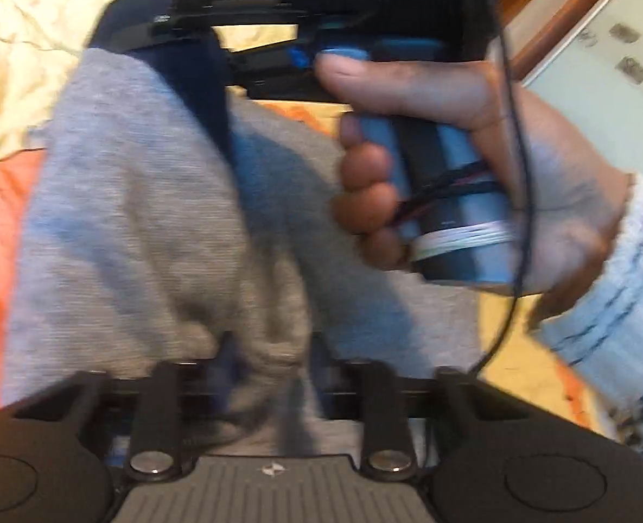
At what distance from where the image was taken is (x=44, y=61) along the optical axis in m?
0.166

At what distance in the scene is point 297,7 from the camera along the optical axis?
0.141 m

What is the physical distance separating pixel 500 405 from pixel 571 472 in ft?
0.091

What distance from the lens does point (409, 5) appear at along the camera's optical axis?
0.443 feet

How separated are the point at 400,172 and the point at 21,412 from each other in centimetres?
14.2

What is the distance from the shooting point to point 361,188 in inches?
6.07

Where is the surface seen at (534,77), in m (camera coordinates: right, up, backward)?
(0.766, 0.622, -1.177)

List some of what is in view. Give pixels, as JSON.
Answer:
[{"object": "small grey knit garment", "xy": [148, 220]}]

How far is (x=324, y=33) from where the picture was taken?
0.506ft

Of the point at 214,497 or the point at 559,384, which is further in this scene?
the point at 559,384

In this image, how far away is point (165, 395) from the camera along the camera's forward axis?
7.9 centimetres

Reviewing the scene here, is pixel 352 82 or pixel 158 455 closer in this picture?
pixel 158 455

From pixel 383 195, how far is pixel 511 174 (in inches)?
1.94

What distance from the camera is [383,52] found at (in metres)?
0.155

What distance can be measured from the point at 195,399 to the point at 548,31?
1555 mm

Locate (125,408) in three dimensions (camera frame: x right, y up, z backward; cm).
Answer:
(-4.3, -3.4, -8.0)

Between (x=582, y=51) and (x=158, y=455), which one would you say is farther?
(x=582, y=51)

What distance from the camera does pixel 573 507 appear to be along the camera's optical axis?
4.5cm
